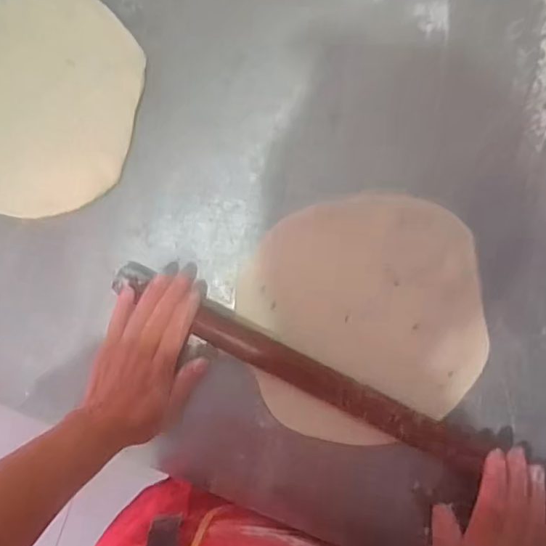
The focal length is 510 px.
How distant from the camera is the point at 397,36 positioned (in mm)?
491

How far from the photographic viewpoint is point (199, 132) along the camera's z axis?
484mm

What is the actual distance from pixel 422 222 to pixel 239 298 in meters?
0.171

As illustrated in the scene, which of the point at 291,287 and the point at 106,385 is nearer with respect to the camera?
the point at 106,385

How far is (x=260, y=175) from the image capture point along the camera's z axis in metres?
0.479

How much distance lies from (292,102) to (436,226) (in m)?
0.165

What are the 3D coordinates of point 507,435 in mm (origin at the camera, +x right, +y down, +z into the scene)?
(204, 148, 479)

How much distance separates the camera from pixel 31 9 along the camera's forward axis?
484mm

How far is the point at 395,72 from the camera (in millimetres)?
492

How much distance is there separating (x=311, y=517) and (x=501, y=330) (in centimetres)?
24.5

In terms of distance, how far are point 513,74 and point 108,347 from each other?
16.62 inches

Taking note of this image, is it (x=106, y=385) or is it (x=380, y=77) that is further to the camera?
(x=380, y=77)

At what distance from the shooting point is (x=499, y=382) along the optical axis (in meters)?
0.484

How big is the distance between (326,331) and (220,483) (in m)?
0.179

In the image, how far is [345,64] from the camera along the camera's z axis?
486 millimetres

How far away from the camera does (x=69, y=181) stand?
1.568ft

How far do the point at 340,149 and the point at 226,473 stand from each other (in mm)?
319

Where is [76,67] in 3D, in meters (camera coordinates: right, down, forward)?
(-0.190, -0.193, 0.485)

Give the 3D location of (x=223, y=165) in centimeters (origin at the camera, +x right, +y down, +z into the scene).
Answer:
(-5.0, -9.7, 48.3)

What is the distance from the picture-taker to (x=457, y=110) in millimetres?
495

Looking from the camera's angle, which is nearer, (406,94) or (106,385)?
(106,385)
